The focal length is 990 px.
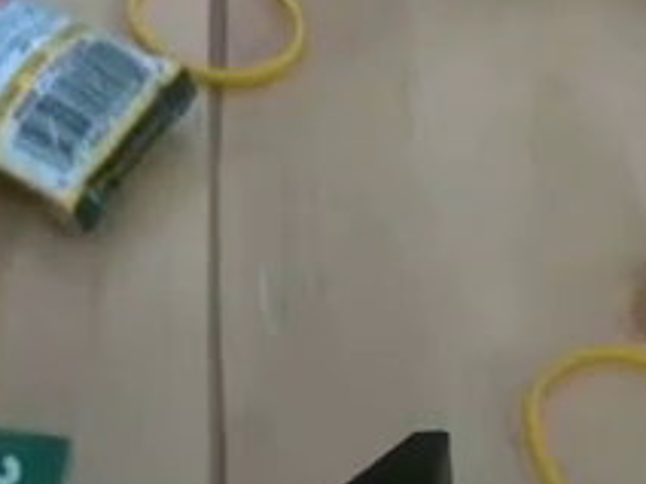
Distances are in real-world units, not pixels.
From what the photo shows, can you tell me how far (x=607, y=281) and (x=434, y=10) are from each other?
0.081 metres

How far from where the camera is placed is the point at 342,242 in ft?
0.651

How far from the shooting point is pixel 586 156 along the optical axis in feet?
0.712

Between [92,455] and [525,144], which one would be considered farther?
[525,144]

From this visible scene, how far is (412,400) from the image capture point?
180 mm

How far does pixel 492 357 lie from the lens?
0.611 feet

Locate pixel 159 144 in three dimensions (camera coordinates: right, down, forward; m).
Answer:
(-0.031, -0.019, 0.208)

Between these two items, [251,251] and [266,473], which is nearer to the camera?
[266,473]

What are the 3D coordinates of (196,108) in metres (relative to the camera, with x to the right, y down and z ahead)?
(-0.024, -0.027, 0.214)

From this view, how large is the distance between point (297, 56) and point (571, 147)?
0.207 ft

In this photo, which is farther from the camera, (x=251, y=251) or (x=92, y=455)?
(x=251, y=251)

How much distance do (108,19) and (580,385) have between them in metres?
0.126

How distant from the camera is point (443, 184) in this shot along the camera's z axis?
0.209m

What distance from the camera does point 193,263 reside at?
19.3 cm

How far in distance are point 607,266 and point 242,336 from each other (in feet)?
0.247

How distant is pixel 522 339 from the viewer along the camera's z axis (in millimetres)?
189

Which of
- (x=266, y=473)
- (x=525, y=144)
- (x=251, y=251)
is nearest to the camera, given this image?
(x=266, y=473)

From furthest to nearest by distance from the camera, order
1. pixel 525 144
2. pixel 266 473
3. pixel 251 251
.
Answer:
pixel 525 144
pixel 251 251
pixel 266 473

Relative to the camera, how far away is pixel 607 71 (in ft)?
0.766

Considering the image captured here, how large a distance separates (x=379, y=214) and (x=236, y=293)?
0.110 feet

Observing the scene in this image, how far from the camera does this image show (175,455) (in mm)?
171

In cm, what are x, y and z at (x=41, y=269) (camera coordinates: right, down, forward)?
(-4.8, 0.5, 19.0)

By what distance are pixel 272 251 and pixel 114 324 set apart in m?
0.032
